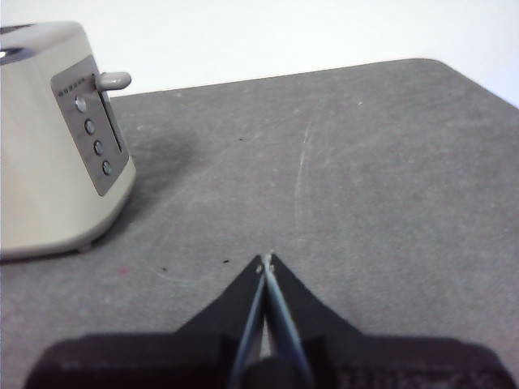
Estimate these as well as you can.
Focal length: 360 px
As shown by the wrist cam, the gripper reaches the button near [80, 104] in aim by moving up.
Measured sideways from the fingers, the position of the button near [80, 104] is 159 mm to the left.
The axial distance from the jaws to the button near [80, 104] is 218 mm.
